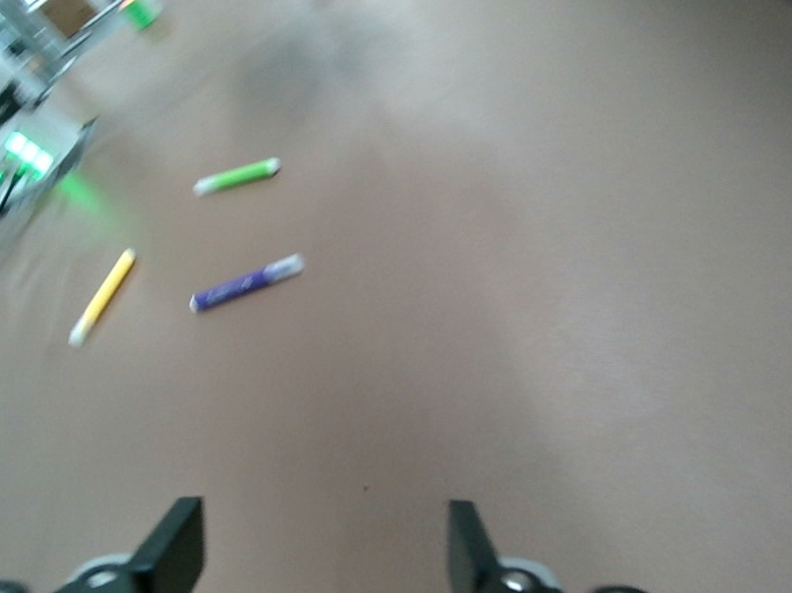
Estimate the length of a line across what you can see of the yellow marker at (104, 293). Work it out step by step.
Actual size ≈ 14.1 cm
Opposite edges: (71, 345), (132, 250)
Apparent size = √((132 - 71)² + (345 - 250)²) = 113 px
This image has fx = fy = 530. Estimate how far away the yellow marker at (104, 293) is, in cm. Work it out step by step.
Depth = focal length × actual size / apparent size = 530 × 14.1 / 113 = 66.1 cm
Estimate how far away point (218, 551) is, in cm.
37.6
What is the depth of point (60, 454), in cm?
53.2
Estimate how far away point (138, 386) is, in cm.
53.0
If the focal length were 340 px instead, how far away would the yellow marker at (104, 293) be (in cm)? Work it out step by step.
Depth = focal length × actual size / apparent size = 340 × 14.1 / 113 = 42.4 cm
